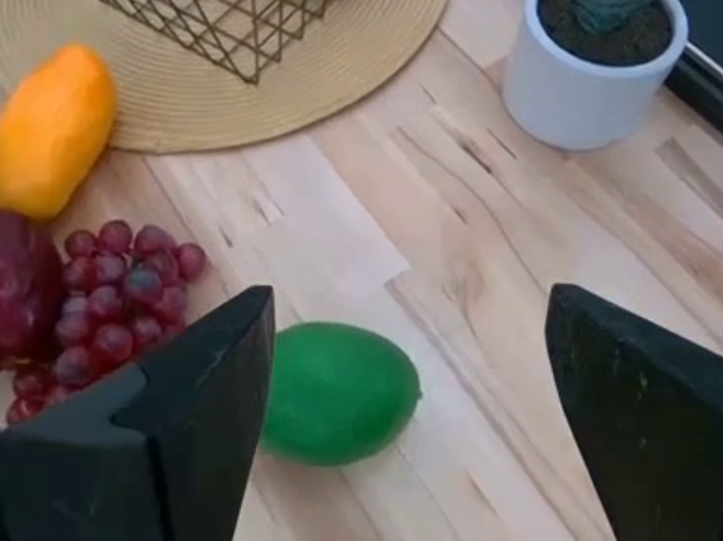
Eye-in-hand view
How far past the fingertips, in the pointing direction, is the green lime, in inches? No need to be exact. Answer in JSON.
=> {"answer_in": 5}
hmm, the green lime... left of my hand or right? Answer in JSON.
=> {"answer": "left"}
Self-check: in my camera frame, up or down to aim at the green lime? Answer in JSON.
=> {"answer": "down"}
